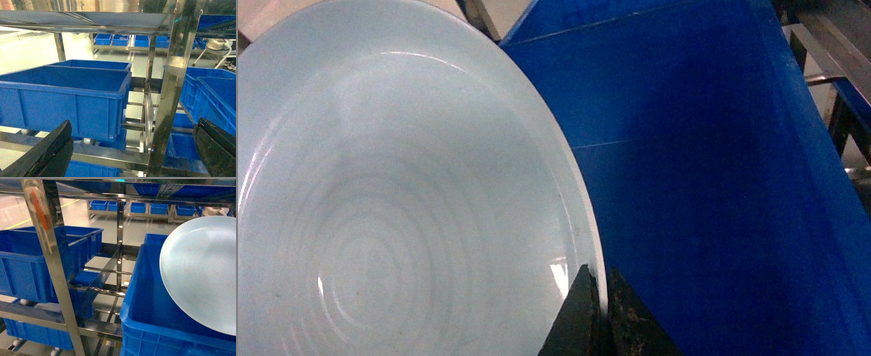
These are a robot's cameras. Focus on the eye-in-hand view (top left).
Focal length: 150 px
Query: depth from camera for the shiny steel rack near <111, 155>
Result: The distance from the camera to the shiny steel rack near <111, 155> is 44 cm.
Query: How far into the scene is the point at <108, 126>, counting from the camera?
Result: The camera sees the point at <108, 126> at a depth of 45 cm.
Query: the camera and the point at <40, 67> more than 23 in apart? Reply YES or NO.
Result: YES.
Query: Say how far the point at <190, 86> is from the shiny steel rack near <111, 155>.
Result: The estimated distance from the shiny steel rack near <111, 155> to the point at <190, 86> is 46 cm.
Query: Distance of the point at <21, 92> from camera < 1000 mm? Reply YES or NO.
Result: YES.
